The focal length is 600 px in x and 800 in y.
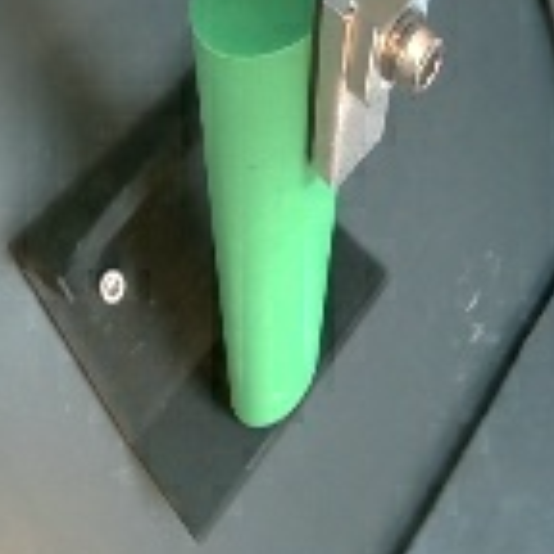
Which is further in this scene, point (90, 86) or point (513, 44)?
point (513, 44)

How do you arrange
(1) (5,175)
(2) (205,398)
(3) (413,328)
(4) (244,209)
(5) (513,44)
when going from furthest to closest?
(5) (513,44) → (3) (413,328) → (2) (205,398) → (1) (5,175) → (4) (244,209)

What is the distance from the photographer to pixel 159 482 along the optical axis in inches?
9.43

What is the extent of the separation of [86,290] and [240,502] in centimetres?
10.9

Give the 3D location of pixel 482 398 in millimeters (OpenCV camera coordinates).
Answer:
(128, 56, 382)

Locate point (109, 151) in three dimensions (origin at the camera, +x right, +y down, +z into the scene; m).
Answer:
(-0.067, -0.038, 0.236)

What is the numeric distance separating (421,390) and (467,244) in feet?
0.23

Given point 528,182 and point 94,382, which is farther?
point 528,182

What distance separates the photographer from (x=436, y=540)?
340 mm

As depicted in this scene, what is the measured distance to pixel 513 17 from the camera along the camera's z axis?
370mm

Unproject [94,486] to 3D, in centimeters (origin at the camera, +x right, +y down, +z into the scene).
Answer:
(-7.4, 6.3, 24.5)

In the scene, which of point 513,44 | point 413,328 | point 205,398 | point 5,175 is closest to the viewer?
point 5,175

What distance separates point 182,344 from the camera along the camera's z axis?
25.4 centimetres

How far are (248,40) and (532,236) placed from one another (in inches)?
13.13

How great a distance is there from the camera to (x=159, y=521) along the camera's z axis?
0.26 metres

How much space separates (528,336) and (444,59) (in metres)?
0.15

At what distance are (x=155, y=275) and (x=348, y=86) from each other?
0.481 ft

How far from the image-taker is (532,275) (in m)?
0.40

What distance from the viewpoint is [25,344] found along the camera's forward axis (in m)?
0.23

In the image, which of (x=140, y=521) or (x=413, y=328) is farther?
(x=413, y=328)

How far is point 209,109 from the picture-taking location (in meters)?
0.13

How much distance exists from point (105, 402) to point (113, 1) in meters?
0.12

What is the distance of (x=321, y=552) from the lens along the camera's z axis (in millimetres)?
317
